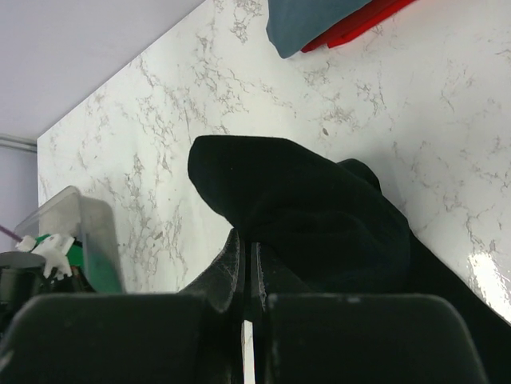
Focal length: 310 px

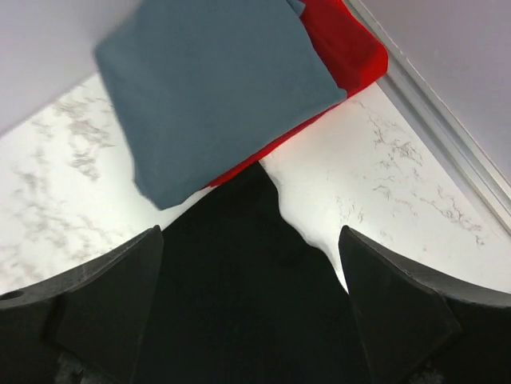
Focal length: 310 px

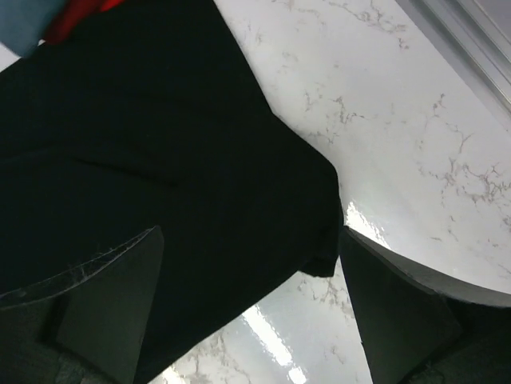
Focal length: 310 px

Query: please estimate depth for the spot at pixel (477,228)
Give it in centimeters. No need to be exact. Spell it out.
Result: twenty-six centimetres
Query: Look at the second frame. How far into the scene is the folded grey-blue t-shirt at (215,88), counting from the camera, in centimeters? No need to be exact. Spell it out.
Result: thirty-one centimetres
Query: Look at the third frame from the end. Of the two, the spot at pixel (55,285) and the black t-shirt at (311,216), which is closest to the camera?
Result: the black t-shirt at (311,216)
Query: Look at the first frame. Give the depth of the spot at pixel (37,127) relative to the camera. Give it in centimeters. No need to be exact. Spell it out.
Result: eighty-six centimetres
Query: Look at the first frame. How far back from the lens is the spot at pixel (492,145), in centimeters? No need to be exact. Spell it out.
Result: thirty-two centimetres
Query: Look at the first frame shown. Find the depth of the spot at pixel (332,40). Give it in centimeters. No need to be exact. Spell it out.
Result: forty-two centimetres
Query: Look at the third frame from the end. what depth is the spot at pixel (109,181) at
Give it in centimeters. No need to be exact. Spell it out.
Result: sixty-nine centimetres
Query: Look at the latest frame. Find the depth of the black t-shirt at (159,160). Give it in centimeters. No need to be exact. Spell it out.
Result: thirty-one centimetres
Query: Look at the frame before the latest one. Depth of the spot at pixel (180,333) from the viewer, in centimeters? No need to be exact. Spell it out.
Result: thirty-six centimetres
